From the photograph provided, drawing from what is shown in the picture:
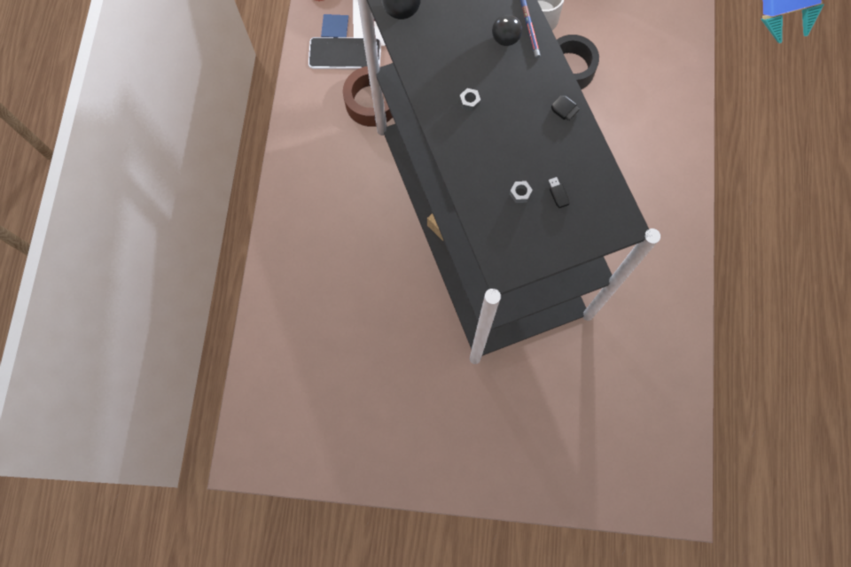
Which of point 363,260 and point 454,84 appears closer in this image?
point 454,84

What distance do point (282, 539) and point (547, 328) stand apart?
959mm

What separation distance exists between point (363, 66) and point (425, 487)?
0.862 meters

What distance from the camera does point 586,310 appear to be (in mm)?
1468

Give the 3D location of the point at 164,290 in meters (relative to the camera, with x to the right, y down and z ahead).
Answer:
(-0.597, 0.015, 1.804)

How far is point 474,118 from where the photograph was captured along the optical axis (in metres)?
1.110

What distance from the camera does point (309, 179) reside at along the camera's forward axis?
5.211 ft

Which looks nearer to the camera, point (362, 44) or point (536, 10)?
point (536, 10)

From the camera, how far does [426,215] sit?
155.1 cm

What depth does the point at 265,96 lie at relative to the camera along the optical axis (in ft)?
7.639

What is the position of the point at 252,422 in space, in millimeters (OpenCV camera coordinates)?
(-320, 256, 1459)

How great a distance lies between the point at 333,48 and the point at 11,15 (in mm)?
1349

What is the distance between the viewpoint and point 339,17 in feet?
5.525

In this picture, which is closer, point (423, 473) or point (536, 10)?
point (536, 10)

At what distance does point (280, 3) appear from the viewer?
2414 millimetres

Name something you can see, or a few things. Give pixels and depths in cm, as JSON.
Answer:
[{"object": "phone", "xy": [339, 53], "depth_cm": 165.5}, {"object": "nut", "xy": [520, 186], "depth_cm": 107.4}]

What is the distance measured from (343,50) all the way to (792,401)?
57.09 inches

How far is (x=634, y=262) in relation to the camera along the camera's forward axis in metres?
1.145
